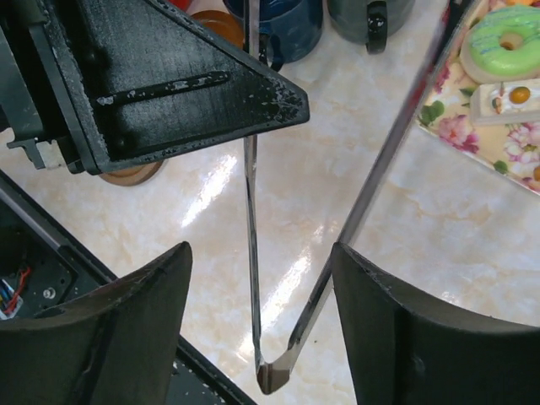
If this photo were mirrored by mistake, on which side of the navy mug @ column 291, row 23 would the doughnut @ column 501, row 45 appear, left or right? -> left
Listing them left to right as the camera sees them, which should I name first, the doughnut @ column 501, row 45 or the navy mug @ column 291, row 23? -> the navy mug
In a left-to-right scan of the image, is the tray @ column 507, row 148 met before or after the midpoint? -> after
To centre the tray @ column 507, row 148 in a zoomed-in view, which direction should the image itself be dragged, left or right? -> left
